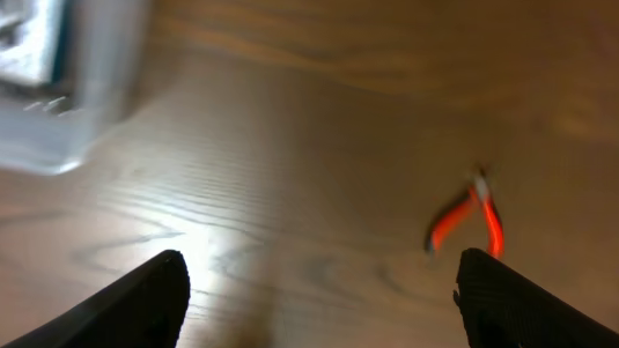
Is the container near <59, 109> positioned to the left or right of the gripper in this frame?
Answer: left
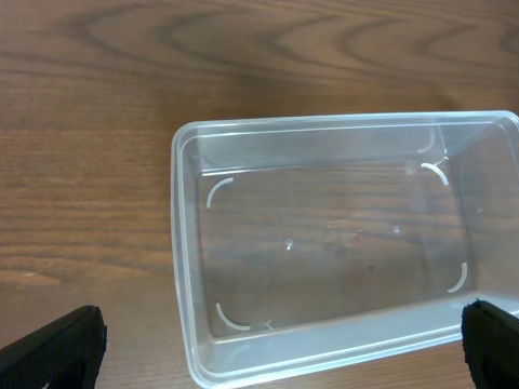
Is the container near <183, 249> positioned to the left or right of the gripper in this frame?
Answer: left
